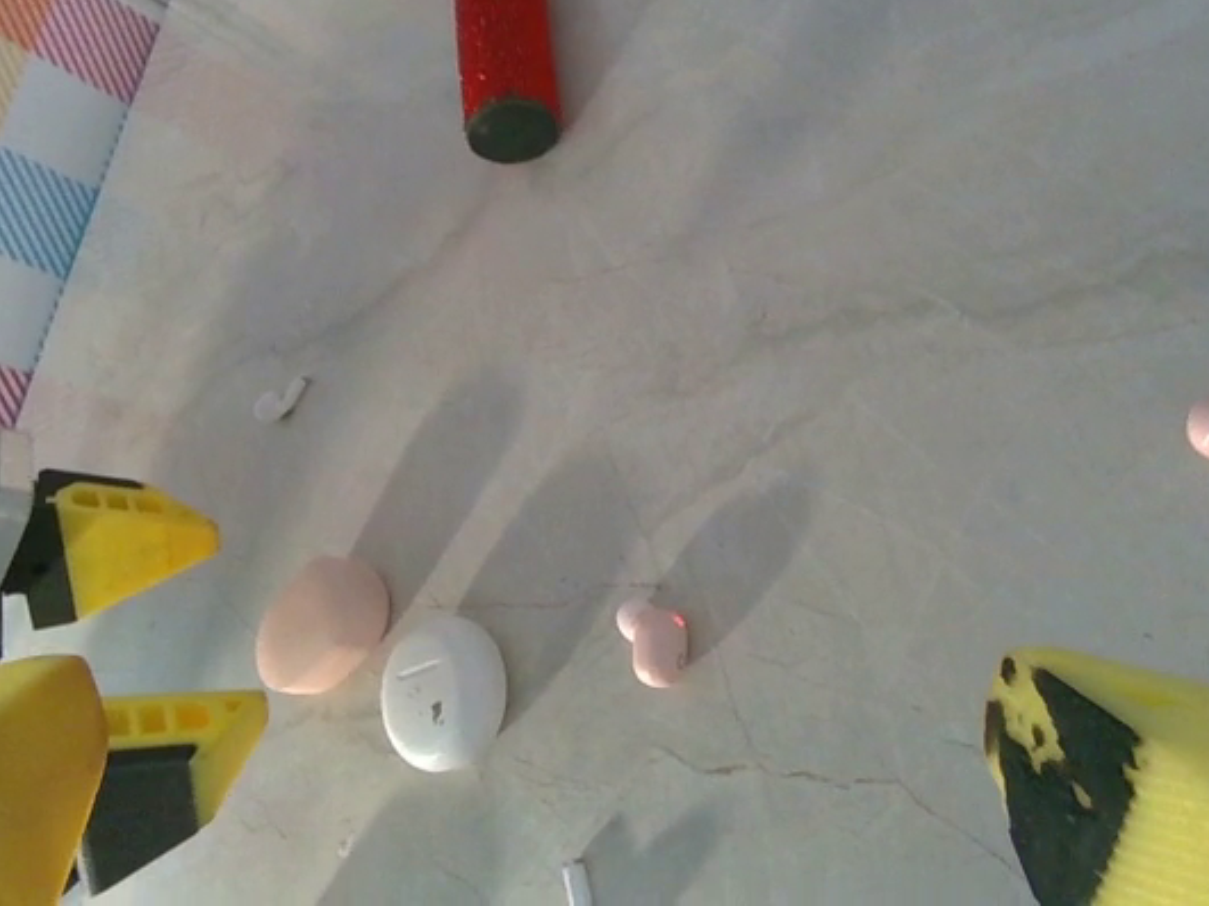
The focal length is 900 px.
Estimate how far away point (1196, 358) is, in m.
0.197
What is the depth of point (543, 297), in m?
0.344
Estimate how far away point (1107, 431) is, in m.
0.204
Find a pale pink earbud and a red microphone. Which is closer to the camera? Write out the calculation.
Pale pink earbud: pixel (656, 631), depth: about 25.4 cm
Red microphone: pixel (504, 35), depth: about 35.9 cm
Compare the depths: 25.4 < 35.9
Answer: pale pink earbud
